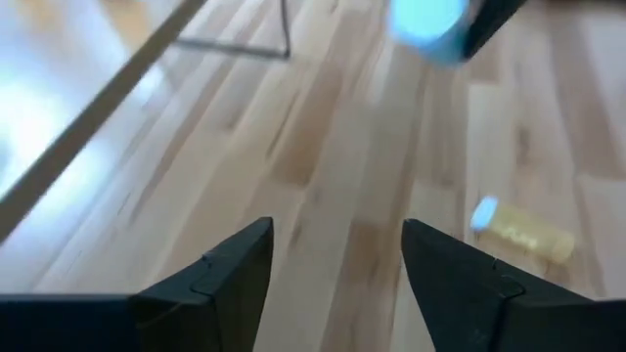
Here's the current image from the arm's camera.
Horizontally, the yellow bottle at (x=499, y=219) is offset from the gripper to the right.
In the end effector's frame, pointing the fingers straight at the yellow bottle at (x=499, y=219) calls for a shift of 0.137 m right and 0.062 m down.
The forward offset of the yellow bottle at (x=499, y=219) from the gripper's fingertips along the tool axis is 0.131 m.
